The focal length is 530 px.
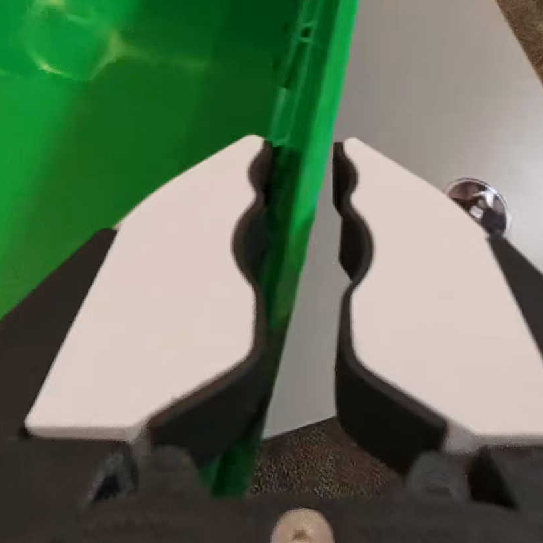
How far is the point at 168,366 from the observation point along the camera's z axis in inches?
3.00

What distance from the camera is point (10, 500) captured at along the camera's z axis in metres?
0.06

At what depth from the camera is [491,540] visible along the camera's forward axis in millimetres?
55

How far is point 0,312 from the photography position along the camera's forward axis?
19.3 centimetres

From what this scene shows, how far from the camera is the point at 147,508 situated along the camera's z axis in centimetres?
5.9

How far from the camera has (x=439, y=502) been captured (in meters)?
0.06

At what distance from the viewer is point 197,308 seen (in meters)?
0.08

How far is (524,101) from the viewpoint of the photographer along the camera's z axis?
267mm
